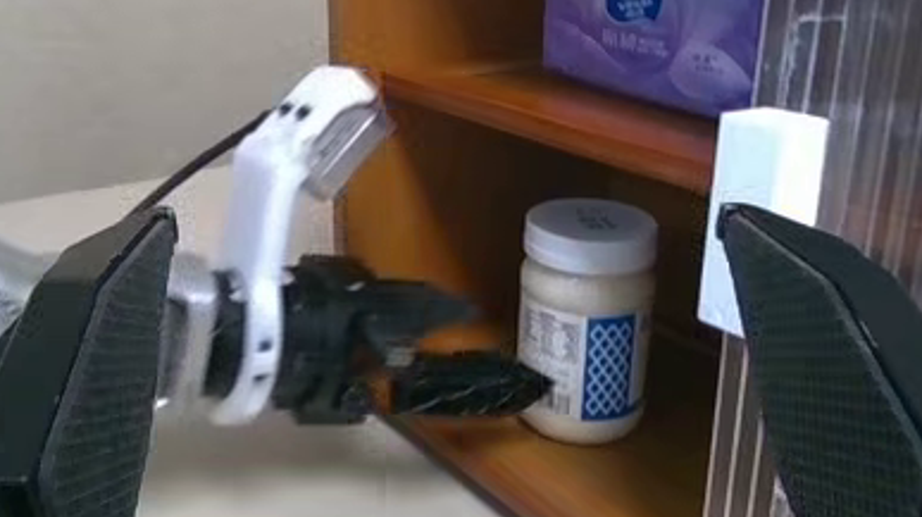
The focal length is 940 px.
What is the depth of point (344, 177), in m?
0.34
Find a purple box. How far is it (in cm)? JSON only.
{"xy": [653, 17], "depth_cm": 32.8}
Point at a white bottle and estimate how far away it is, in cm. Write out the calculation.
Position in the image: (589, 287)
Opposite edges: (578, 442), (592, 202)
Size in the image = √((592 − 578)² + (442 − 202)²) = 240 px
True size ≈ 9.8 cm
Distance = focal length × true size ÷ size in the image = 940 × 9.8 ÷ 240 = 38.4 cm
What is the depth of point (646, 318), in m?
0.38
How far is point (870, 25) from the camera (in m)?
0.21
